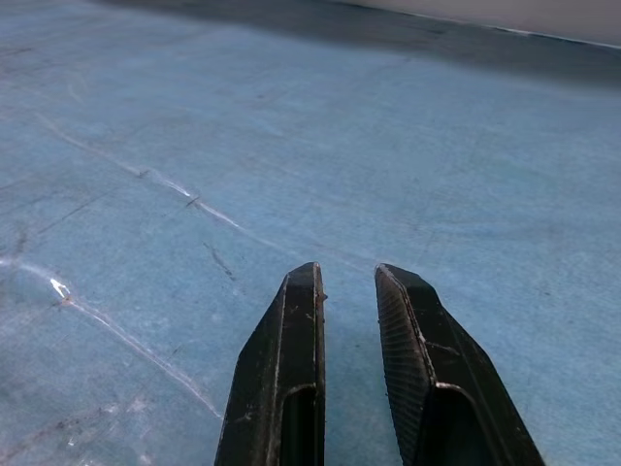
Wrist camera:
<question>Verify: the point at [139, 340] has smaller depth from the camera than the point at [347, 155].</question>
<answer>yes</answer>
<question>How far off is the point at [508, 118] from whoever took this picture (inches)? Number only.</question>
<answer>9.4</answer>
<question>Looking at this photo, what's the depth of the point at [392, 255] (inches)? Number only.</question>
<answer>5.7</answer>
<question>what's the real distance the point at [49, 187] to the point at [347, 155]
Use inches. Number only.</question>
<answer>5.6</answer>
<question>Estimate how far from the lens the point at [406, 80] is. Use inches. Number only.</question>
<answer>11.4</answer>
